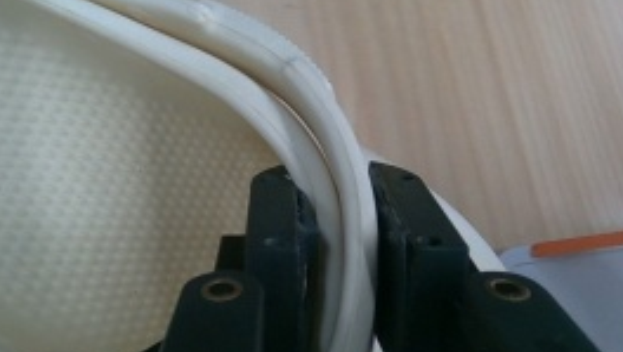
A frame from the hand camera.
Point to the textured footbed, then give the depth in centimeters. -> column 22, row 152, 15.7 centimeters
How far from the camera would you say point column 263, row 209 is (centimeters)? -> 8.7 centimeters
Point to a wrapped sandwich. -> I can't answer that: there isn't a wrapped sandwich in the photo.
